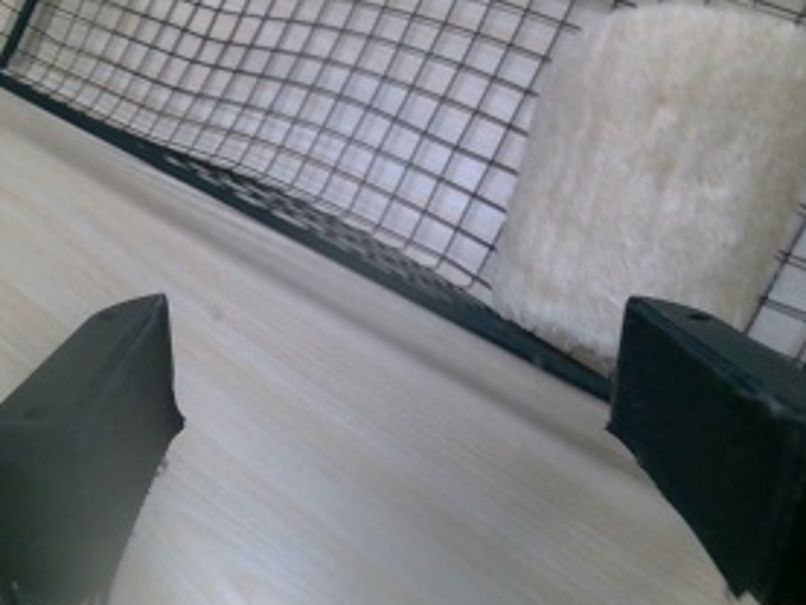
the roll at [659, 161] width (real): 62mm
